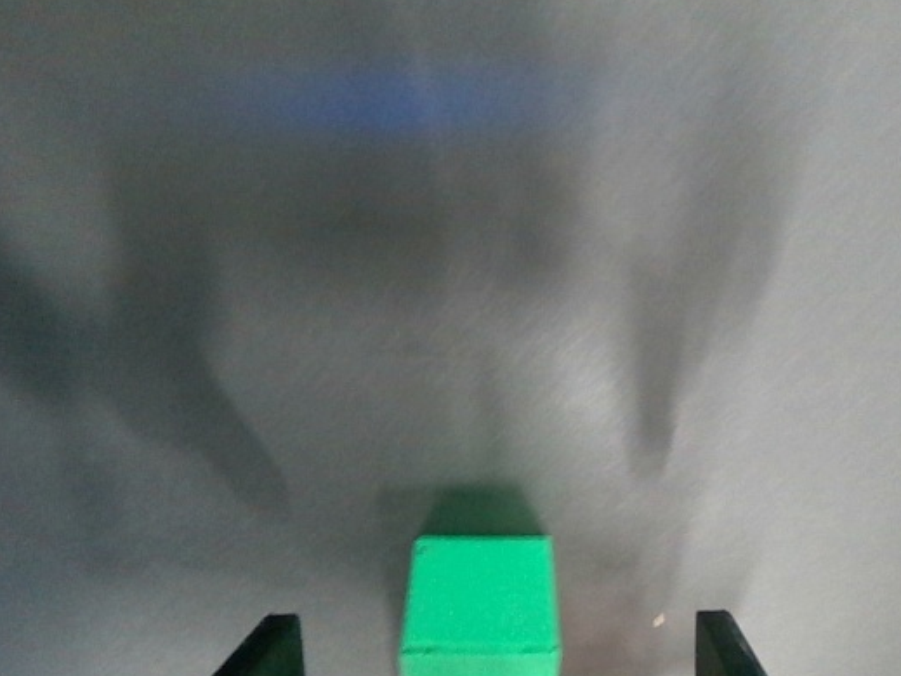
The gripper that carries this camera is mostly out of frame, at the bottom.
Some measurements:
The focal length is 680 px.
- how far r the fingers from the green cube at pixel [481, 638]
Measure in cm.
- roughly 2 cm
